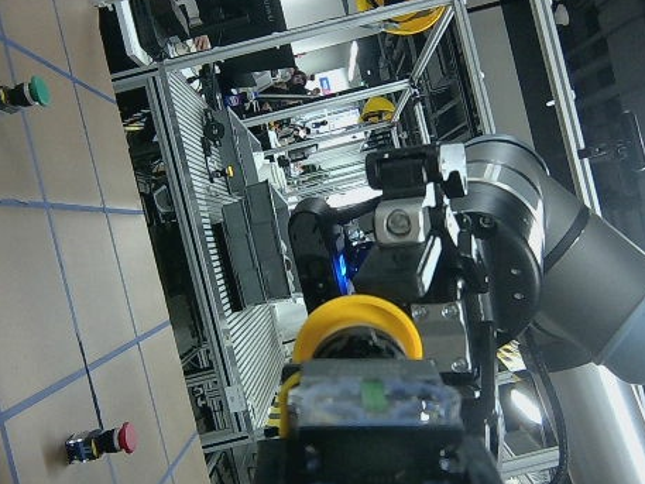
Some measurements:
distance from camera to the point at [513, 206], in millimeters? 321 mm from the camera.
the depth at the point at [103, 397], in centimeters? It's roughly 96.5 cm from the lens.
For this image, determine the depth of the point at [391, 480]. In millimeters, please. Somewhere near 132 mm.
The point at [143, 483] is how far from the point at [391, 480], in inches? The distance is about 39.7 in.
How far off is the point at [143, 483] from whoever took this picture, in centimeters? About 103.5 cm from the camera.
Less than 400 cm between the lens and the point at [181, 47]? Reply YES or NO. YES
